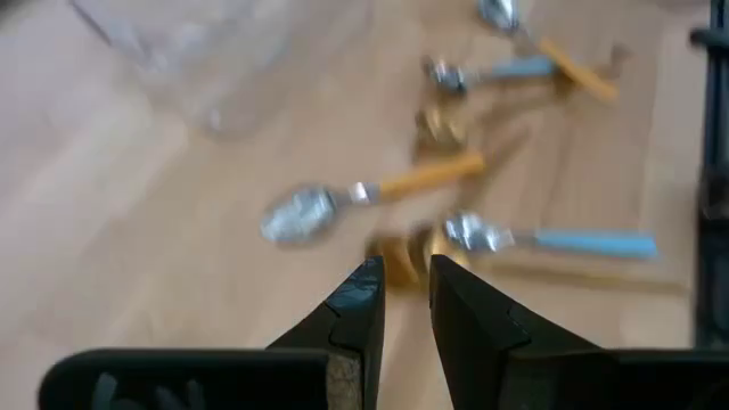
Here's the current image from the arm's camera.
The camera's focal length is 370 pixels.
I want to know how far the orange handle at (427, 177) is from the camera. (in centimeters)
30.4 centimeters
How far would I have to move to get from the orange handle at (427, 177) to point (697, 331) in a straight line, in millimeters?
218 millimeters
